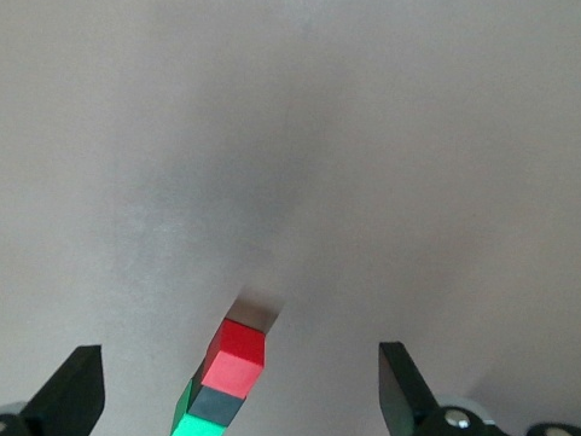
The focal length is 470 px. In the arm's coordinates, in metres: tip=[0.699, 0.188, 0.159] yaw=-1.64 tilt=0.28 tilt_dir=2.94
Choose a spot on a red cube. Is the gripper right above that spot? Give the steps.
Red cube: at (237, 355)
Where the gripper would land: (262, 174)
Gap right in the image: about -0.018 m
Gap up in the image: about -0.124 m
Image right, in the arm's axes = (cos(yaw), sin(yaw)) = (cos(-1.64), sin(-1.64)) = (-0.069, -0.998)
Image up, in the arm's axes = (-sin(yaw), cos(yaw)) = (0.998, -0.069)
Move = gap right * image right + gap up * image up = -0.018 * (-0.069, -0.998) + (-0.124) * (0.998, -0.069) = (-0.123, 0.027) m
New position = tip + move = (0.699, 0.188) + (-0.123, 0.027) = (0.576, 0.215) m
Length of the move = sqrt((-0.123)^2 + 0.027^2) = 0.126 m
Lined up (within 0.02 m)? 0.126 >= 0.02, so no
